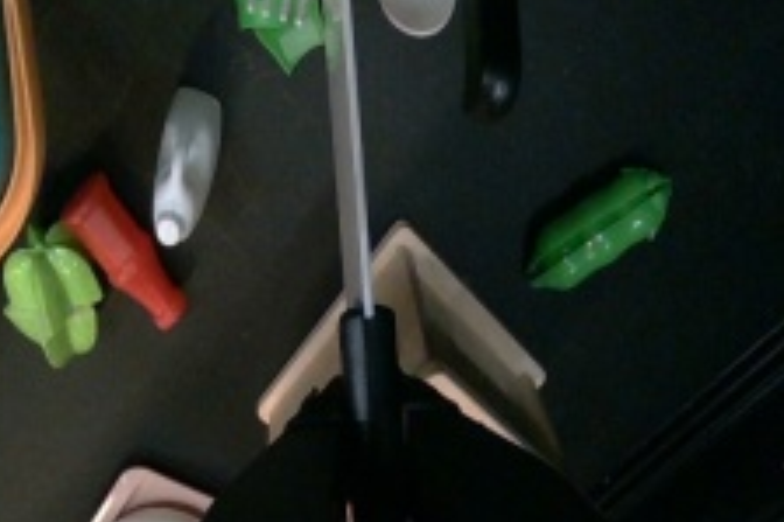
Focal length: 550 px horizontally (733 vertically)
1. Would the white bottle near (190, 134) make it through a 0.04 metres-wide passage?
Yes
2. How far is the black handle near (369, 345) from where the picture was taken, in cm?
The black handle near (369, 345) sits about 11.3 centimetres away.
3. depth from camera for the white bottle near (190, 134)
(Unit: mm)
264 millimetres.
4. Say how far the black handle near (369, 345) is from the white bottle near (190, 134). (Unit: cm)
roughly 18.5 centimetres
